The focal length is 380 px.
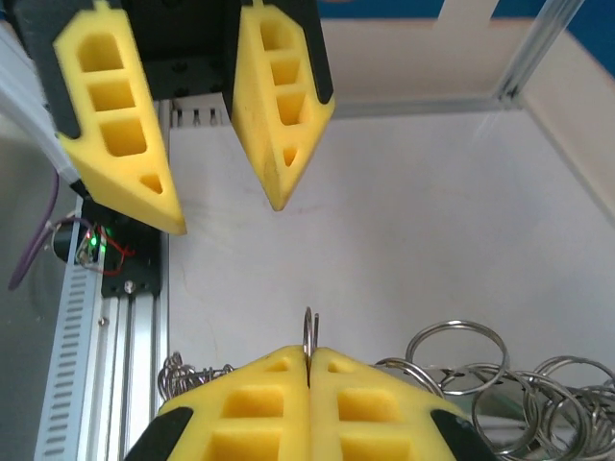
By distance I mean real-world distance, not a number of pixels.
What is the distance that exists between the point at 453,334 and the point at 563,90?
56.8 cm

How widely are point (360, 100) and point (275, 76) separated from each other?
0.729m

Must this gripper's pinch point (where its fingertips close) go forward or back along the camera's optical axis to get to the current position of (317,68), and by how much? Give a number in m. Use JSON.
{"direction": "forward", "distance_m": 0.029}

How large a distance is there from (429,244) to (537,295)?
0.546 ft

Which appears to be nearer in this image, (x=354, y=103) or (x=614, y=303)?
(x=614, y=303)

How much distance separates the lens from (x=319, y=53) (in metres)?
0.124

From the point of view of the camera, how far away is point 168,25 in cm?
13.4

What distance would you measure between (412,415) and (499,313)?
52.2 cm

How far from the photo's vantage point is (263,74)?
11.7cm

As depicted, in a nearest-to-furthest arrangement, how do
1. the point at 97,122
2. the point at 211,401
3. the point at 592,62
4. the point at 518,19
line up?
the point at 211,401
the point at 97,122
the point at 592,62
the point at 518,19

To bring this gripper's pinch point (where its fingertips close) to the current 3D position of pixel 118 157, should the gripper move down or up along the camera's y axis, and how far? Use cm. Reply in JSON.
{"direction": "up", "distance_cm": 5.5}

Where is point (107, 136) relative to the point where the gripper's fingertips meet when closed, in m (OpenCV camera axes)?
(-0.057, -0.060, 0.011)

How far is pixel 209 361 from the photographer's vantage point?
17.43 inches

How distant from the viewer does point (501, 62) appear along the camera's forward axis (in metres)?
0.800

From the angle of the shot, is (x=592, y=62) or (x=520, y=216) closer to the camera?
(x=520, y=216)

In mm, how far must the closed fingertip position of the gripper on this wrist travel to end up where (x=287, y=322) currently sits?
394

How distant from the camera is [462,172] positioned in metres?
0.656

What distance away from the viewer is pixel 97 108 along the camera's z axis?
10.6 cm

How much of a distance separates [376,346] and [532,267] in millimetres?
282

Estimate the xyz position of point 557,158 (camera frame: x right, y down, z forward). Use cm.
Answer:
(47.2, -13.4, 70.0)

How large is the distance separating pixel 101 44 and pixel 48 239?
19.62 inches

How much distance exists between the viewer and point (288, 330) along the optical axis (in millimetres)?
472

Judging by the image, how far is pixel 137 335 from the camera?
0.451m

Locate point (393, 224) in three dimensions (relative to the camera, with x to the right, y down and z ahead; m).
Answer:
(0.135, -0.010, 0.579)

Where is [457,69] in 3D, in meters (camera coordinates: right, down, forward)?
(0.322, -0.340, 0.792)

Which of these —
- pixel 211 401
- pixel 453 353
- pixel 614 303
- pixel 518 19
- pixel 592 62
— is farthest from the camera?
pixel 518 19
